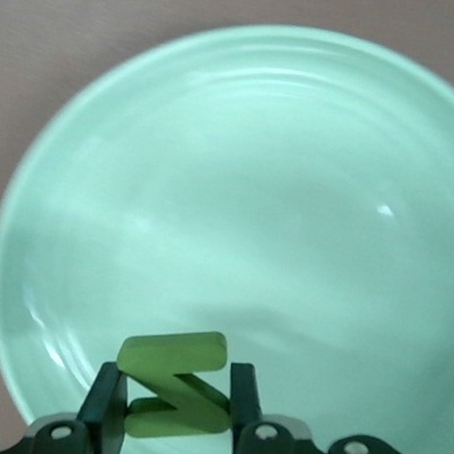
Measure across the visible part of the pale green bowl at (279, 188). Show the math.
Actual size ≈ 13.3 cm
Opposite edges: (257, 368), (309, 29)
Apparent size = √((309 - 257)² + (368 - 29)²) = 343 px
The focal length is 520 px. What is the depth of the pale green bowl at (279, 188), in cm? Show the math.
Depth = focal length · actual size / apparent size = 520 · 13.3 / 343 = 20.2 cm
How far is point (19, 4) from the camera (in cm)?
19.1
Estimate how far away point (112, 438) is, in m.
0.14
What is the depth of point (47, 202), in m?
0.19
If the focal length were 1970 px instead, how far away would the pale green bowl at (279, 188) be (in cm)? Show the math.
Depth = focal length · actual size / apparent size = 1970 · 13.3 / 343 = 76.4 cm
